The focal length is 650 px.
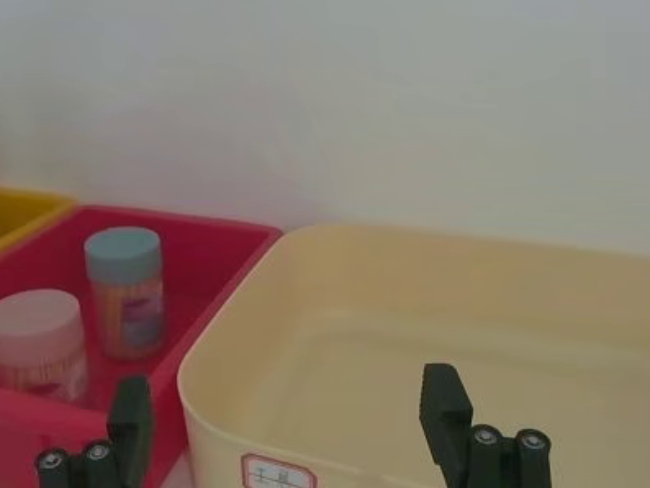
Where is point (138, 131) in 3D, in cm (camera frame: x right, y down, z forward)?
(-14.6, -8.8, 49.2)

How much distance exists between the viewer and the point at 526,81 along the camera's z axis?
1.367 ft

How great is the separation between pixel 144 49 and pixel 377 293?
0.818 feet

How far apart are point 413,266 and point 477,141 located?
0.097 meters

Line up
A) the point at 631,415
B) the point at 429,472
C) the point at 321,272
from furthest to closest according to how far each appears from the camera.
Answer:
the point at 321,272 > the point at 631,415 > the point at 429,472

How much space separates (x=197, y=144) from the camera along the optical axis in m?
0.486

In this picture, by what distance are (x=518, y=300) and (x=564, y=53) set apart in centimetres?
16.6

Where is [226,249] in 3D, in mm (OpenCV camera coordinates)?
(-75, 4, 484)

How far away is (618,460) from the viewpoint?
0.374 meters

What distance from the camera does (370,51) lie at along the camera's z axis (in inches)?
16.96

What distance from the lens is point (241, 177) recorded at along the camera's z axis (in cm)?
48.8

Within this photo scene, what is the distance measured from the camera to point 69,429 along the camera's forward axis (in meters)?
0.271

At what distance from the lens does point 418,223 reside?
47.1 centimetres

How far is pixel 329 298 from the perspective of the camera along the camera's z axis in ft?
1.593

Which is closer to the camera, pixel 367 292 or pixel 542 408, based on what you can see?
pixel 542 408

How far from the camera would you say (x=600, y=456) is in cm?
37.6

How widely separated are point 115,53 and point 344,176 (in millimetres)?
195

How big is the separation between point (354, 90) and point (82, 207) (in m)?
0.235

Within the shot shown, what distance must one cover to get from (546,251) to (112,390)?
0.301 meters

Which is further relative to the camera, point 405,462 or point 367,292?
point 367,292

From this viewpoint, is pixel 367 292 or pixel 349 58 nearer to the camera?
pixel 349 58

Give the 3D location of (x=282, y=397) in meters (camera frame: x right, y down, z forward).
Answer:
(-0.027, 0.097, 0.405)

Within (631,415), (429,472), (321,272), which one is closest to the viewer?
(429,472)
